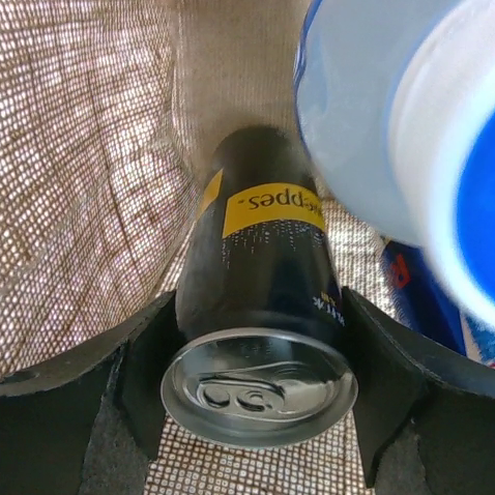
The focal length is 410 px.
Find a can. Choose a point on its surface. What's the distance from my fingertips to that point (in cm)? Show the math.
Where the fingertips would meet: pixel (259, 301), depth ≈ 14.9 cm
Can: pixel (259, 378), depth ≈ 10.5 cm
Forward = object depth - fingertip depth = 10.5 - 14.9 = -4.4 cm
Right of the fingertips ≈ 0.0 cm
Down from the fingertips ≈ 1.5 cm
Distance = √(forward² + right² + down²) = √((-4.4)² + 0.0² + 1.5²) = 4.6 cm
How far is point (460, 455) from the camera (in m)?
0.06
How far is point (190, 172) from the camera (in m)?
0.22
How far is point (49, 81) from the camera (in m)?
0.11
